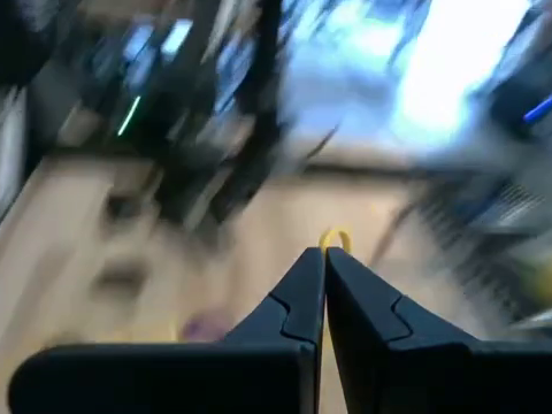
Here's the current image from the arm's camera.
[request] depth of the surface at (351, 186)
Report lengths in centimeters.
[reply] Relative to the camera, the surface at (351, 186) sits at a depth of 72.0 cm.
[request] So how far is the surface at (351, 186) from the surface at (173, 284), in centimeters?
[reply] A string stretched from the surface at (351, 186) to the surface at (173, 284) would measure 39.0 cm.
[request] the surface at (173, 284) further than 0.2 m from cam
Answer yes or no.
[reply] yes
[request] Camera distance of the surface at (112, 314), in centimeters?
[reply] From the lens, the surface at (112, 314) is about 43.5 cm away.
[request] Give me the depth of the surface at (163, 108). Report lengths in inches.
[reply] The camera sees the surface at (163, 108) at a depth of 17.4 in.
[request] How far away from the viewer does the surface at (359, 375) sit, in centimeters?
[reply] The depth of the surface at (359, 375) is 7.2 cm.
